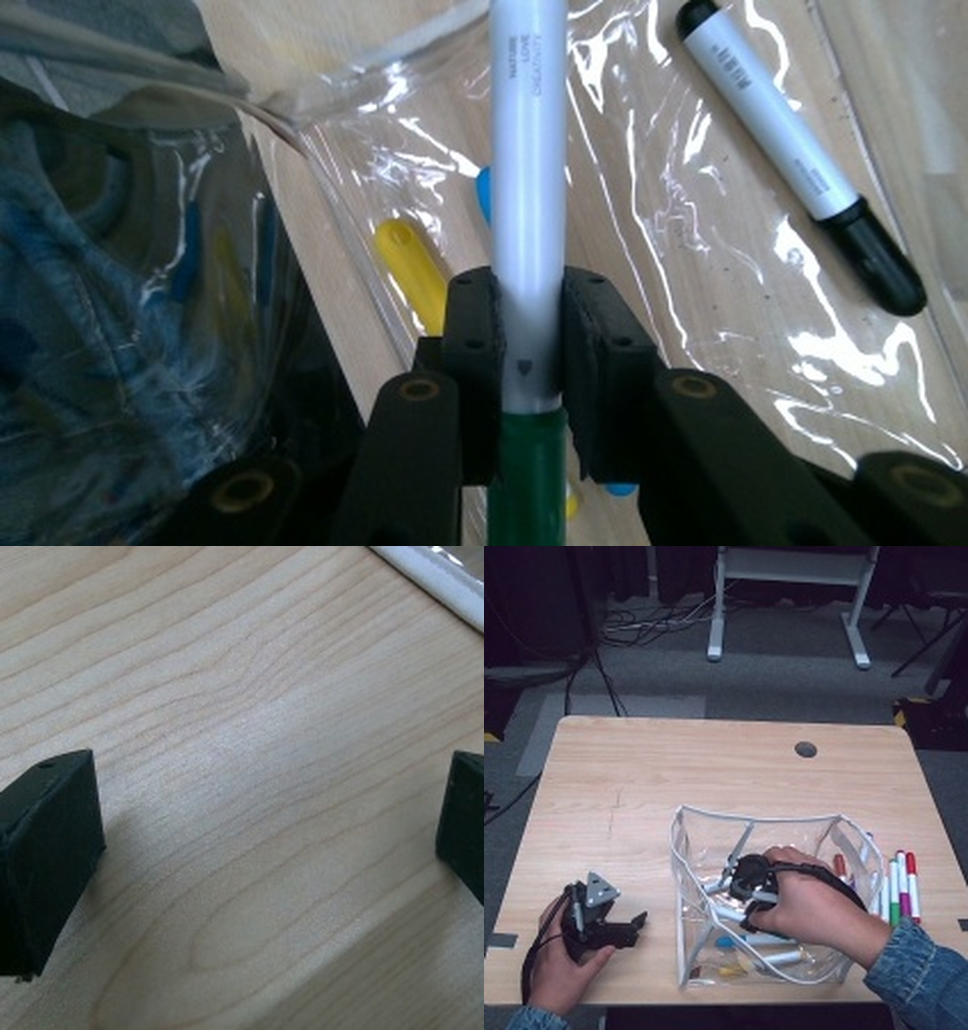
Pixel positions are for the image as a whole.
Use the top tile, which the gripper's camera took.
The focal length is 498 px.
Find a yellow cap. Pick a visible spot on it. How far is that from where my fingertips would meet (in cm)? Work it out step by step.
Where the fingertips would meet: pixel (522, 301), depth: about 11.2 cm
Yellow cap: pixel (411, 267), depth: about 18.8 cm
Forward = object depth - fingertip depth = 18.8 - 11.2 = 7.6 cm
Right of the fingertips: about -3.6 cm
Down from the fingertips: about -0.9 cm
Distance = sqrt(forward^2 + right^2 + down^2) = sqrt(7.6^2 + (-3.6)^2 + (-0.9)^2) = 8.5 cm
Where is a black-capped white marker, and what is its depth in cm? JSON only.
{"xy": [788, 147], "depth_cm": 17.0}
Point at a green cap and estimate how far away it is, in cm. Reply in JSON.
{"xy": [525, 477], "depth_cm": 9.4}
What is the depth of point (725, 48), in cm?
16.8
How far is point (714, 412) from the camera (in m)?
0.067
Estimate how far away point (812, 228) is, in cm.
18.3
